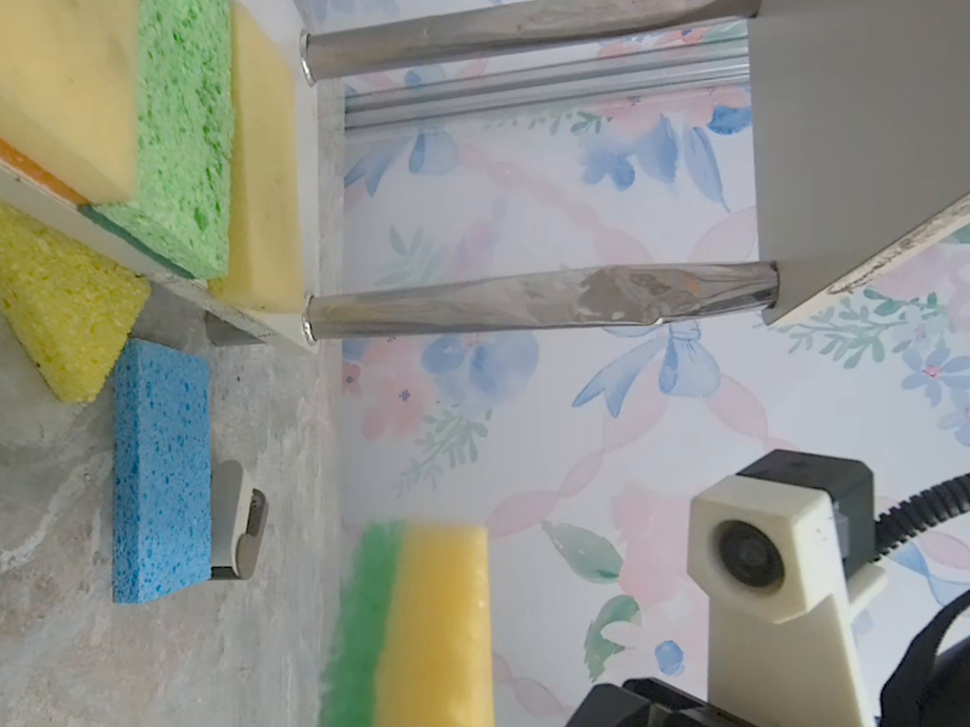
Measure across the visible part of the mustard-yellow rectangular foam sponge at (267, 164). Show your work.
True size ≈ 12.5 cm
Edges: (258, 310), (275, 47)
Size in pixels = √((275 - 258)² + (310 - 47)²) = 264 px
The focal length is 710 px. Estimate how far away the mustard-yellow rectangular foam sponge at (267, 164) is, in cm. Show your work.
Depth = focal length × true size / size in pixels = 710 × 12.5 / 264 = 33.6 cm
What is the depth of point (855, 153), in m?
0.289
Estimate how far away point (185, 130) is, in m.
0.247
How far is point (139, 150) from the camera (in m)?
0.217
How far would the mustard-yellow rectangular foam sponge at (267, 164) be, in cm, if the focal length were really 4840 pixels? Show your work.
Depth = focal length × true size / size in pixels = 4840 × 12.5 / 264 = 229.2 cm
